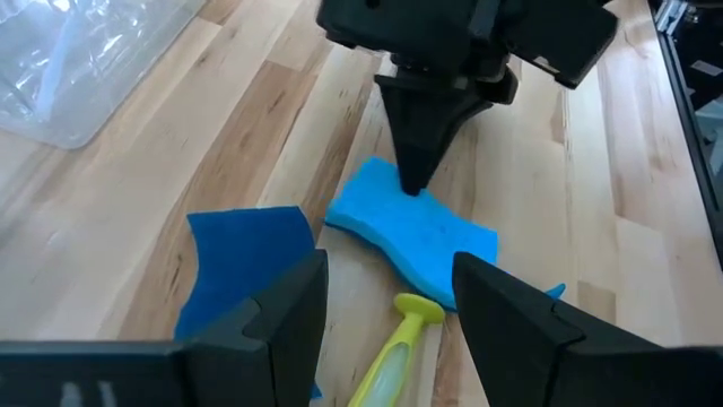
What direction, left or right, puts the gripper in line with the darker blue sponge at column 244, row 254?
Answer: Left.
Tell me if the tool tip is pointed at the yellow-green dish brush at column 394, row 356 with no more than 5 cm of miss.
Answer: No.
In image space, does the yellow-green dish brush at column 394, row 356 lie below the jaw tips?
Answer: Yes.
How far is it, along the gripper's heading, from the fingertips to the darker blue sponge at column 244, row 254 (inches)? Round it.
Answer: Roughly 4 in.
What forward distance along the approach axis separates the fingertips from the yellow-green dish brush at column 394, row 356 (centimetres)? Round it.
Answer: Roughly 6 cm.
